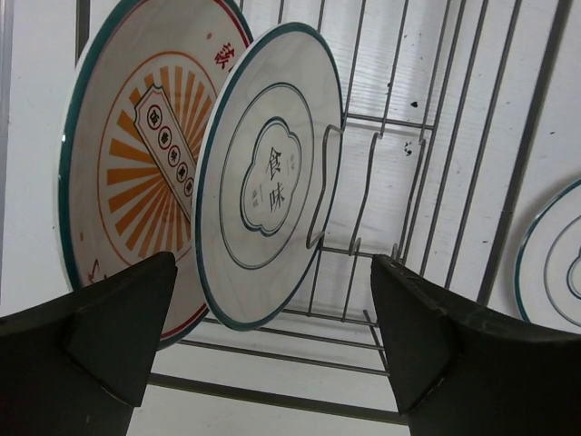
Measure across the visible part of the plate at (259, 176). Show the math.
Physical span ≈ 16.1 cm
Edge pixels: (233, 328), (293, 23)
Span in the image = √((293 − 233)² + (328 − 23)²) = 311 px
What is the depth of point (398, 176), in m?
0.306
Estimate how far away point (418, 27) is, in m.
0.281
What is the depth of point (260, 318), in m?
0.228
